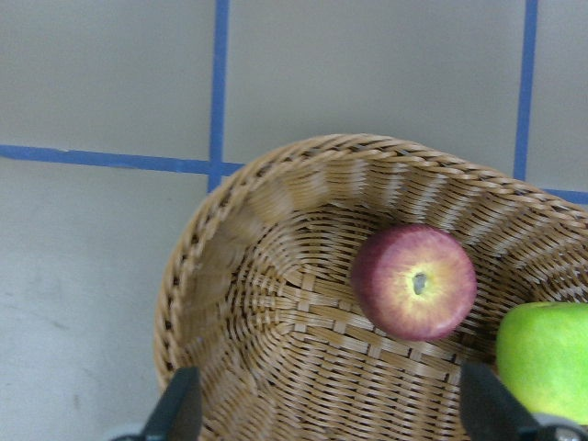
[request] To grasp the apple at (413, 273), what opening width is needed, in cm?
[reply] 7.6 centimetres
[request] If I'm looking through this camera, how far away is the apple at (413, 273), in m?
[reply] 0.252 metres
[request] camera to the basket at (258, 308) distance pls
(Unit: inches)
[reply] 12.0 inches
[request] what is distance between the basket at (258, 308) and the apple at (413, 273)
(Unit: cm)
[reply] 11.4 centimetres
